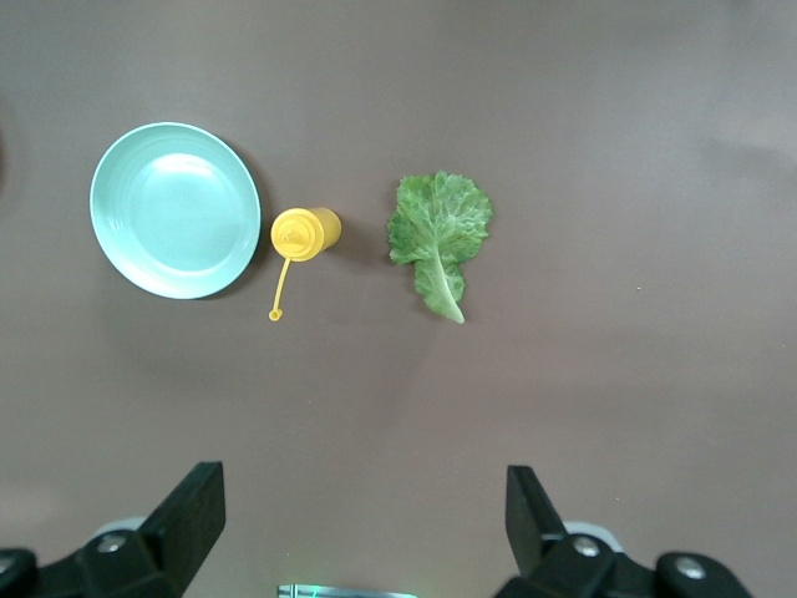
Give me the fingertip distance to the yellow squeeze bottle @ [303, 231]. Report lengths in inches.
11.6 inches.

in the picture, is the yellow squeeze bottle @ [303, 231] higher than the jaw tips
Yes.

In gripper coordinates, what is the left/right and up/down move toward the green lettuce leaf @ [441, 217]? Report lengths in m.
Right by 0.060 meters, then up by 0.109 meters.

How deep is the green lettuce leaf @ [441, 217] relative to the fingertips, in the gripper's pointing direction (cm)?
39.9 centimeters.

